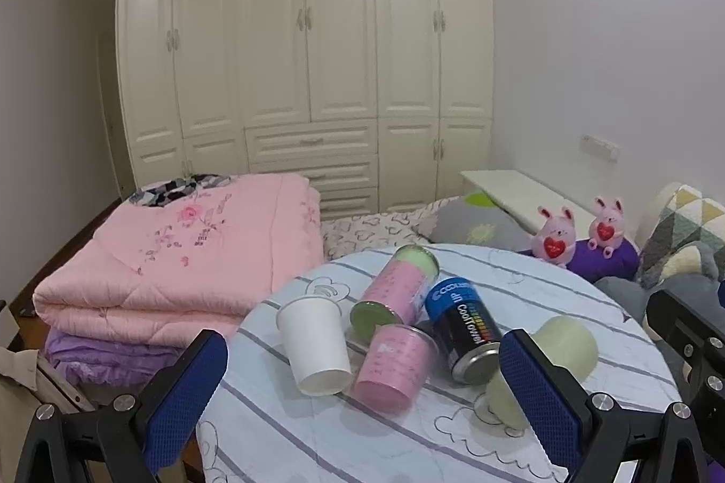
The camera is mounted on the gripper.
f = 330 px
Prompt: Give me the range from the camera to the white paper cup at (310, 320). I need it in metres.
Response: From where the picture was taken, the white paper cup at (310, 320) is about 0.310 m away.

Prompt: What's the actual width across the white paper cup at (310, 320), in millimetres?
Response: The white paper cup at (310, 320) is approximately 59 mm in width.

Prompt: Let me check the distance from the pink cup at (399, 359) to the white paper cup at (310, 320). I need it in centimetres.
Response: The pink cup at (399, 359) and the white paper cup at (310, 320) are 9.4 cm apart.

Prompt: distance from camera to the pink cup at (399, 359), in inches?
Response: Seen from the camera, the pink cup at (399, 359) lies at a depth of 10.8 in.

